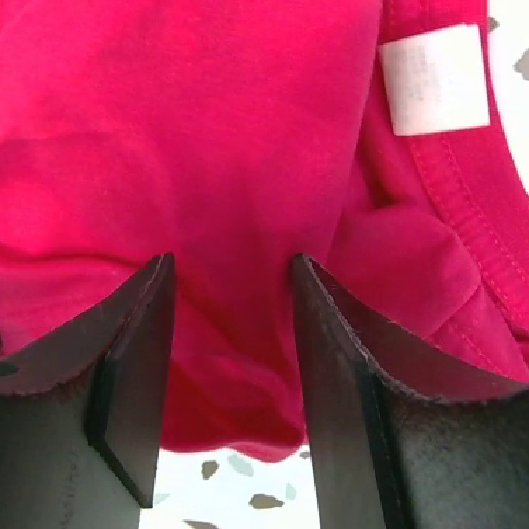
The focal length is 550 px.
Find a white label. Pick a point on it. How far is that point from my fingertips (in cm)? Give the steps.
Where the fingertips would meet: pixel (232, 268), depth: about 14.9 cm
White label: pixel (437, 84), depth: about 14.1 cm
Forward = object depth - fingertip depth = 14.1 - 14.9 = -0.8 cm
Right of the fingertips: about 5.3 cm
Down from the fingertips: about -4.8 cm
Total distance = sqrt(forward^2 + right^2 + down^2) = sqrt((-0.8)^2 + 5.3^2 + (-4.8)^2) = 7.2 cm
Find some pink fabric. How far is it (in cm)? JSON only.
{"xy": [62, 70], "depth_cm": 15.5}
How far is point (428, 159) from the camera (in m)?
0.158
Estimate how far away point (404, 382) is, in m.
0.071
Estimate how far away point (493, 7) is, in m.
0.150
